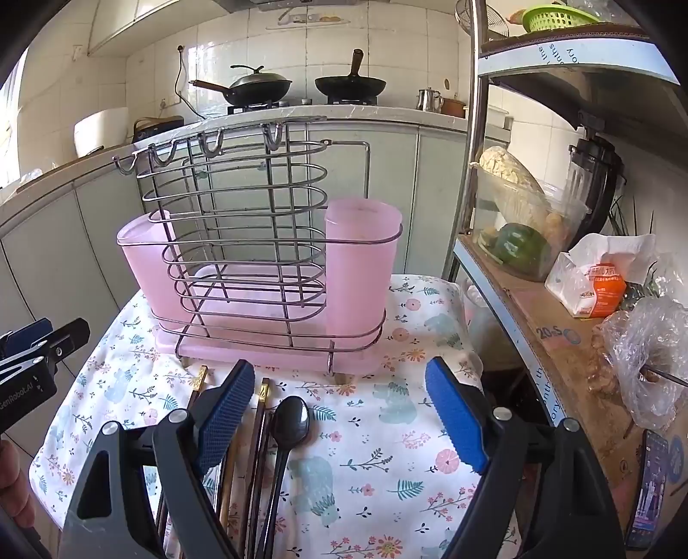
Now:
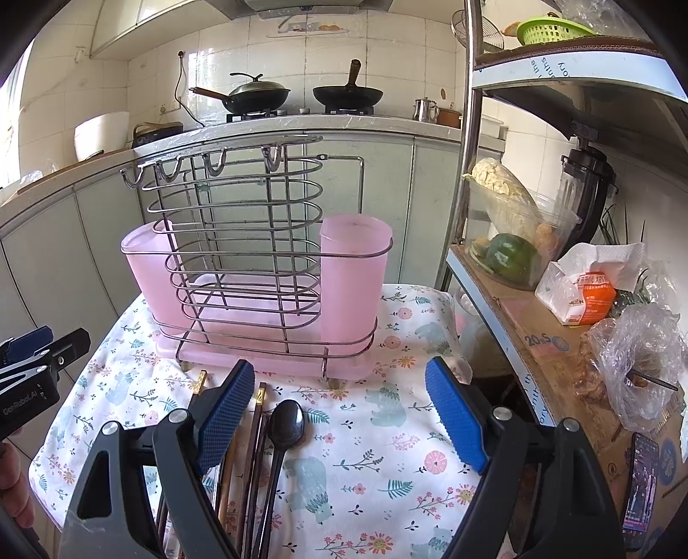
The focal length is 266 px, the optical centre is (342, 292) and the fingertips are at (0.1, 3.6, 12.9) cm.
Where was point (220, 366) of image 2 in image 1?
[221, 361]
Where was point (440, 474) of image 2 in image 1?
[452, 473]
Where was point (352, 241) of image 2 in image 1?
[360, 226]
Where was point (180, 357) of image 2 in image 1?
[180, 352]
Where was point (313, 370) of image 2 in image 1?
[319, 365]
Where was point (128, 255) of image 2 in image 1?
[124, 247]
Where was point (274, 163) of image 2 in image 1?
[275, 142]
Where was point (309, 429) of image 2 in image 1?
[315, 427]
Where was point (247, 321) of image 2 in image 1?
[249, 314]
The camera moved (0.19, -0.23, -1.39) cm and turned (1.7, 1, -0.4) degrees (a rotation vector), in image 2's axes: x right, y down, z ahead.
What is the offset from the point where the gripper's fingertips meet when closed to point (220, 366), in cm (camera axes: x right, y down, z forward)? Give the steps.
In image 1: (221, 361)
Lens distortion: too large to triangulate
Depth by eye ≈ 26.3 cm
Right of the camera ≈ -13.5 cm
Down from the camera ≈ 8.2 cm
From the fingertips = (right, down, depth) - fingertips = (-13.5, 8.2, 26.3) - (0.1, 3.6, 12.9) = (-13.6, 4.6, 13.4) cm
If I closed now, would that point be between the fingertips? no
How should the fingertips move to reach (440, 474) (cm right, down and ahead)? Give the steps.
In image 1: (452, 473)
Lens distortion: too large to triangulate
Depth by eye ≈ 18.0 cm
Right of the camera ≈ 8.6 cm
Down from the camera ≈ 15.9 cm
From the fingertips = (right, down, depth) - fingertips = (8.6, 15.9, 18.0) - (0.1, 3.6, 12.9) = (8.5, 12.3, 5.1) cm
If I closed now, would that point be between the fingertips? no
